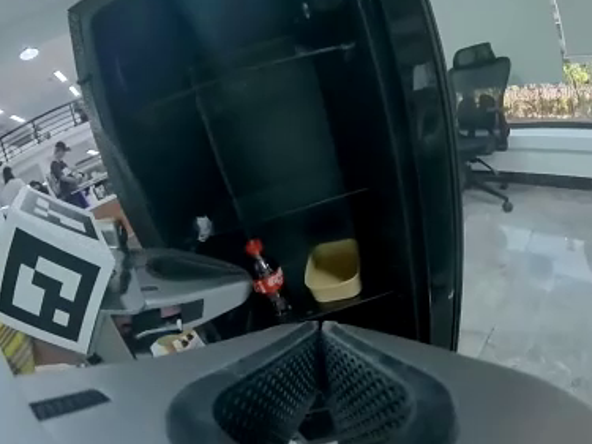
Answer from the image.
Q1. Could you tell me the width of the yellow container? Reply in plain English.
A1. I'd say 115 mm.

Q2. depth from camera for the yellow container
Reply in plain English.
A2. Somewhere near 512 mm.

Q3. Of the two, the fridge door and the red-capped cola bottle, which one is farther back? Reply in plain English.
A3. It would be the red-capped cola bottle.

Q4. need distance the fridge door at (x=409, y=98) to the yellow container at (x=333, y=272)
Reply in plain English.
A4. 388 mm

